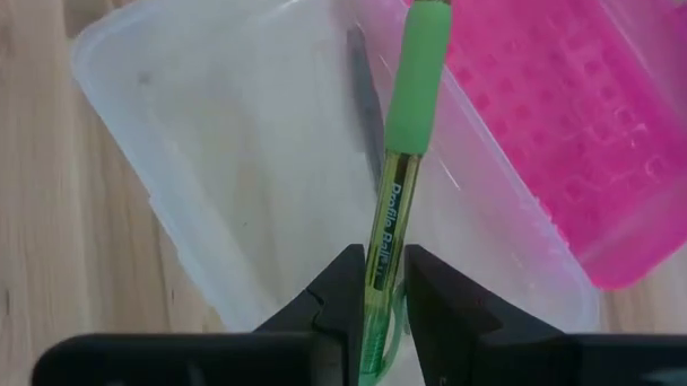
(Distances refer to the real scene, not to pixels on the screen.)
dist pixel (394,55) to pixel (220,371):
6.7 inches
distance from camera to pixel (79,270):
6.6 inches
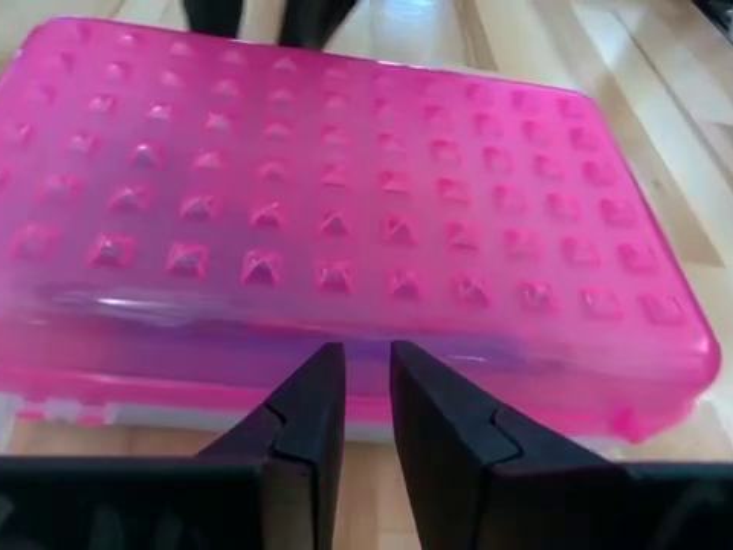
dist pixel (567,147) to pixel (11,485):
6.7 inches
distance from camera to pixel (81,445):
5.4 inches
